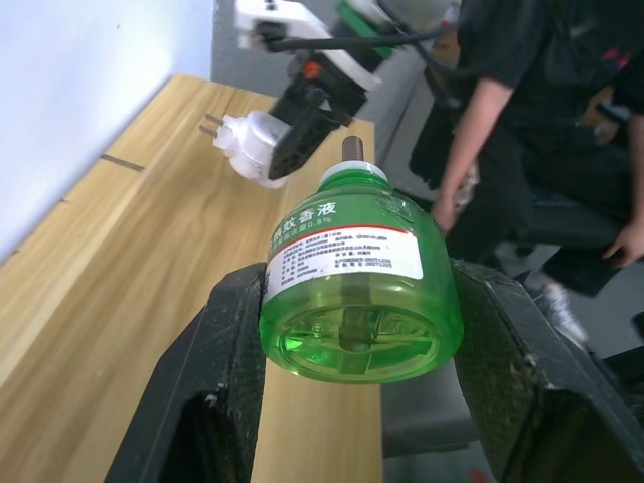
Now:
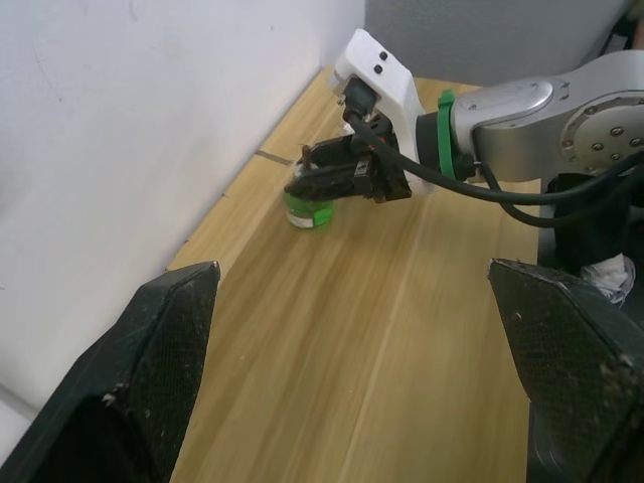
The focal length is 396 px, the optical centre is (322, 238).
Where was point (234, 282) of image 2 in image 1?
[83, 294]
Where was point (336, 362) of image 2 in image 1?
hidden
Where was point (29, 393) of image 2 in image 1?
out of view
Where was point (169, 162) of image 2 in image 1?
out of view
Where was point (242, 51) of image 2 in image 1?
[84, 45]
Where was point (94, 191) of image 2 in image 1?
out of view
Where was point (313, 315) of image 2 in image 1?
[178, 319]
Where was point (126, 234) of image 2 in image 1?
out of view
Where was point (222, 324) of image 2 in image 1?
[70, 340]
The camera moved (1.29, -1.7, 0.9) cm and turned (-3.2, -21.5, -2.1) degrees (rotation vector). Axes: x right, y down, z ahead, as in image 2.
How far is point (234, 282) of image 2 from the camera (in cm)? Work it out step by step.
Same point in image 1: (83, 294)
Lens distortion: small
Corrected for the turn = (83, 294) rotated by (3.2, 21.5, 2.1) degrees = (254, 260)
Shift in y = 260 - 282 = -22 px
Pixels from centre = 260 - 238 = 22 px
Depth = (focal length * move down - pixels from centre * move ahead) / shift = (396 * (-1.7) - 22 * 0.9) / (-22) = (-673.2 - 19.8) / (-22) = -693 / (-22) = 31.5 cm
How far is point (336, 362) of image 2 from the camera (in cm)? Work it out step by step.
Same point in image 1: hidden, so can't triangulate
Depth by eye: about 26.8 cm
